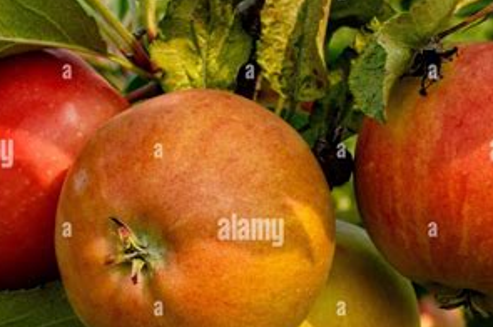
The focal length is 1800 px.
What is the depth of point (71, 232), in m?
0.482
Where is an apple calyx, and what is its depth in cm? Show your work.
Position in the image: (129, 251)
Edge pixels: (112, 217), (137, 282)
Size in the image = √((137 - 112)² + (282 - 217)²) = 70 px
Actual size ≈ 1.8 cm
Distance = focal length · actual size / size in the image = 1800 · 1.8 / 70 = 46.3 cm
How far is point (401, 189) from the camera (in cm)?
49.9
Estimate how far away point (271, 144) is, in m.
0.479
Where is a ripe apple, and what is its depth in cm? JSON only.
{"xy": [196, 231], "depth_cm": 47.0}
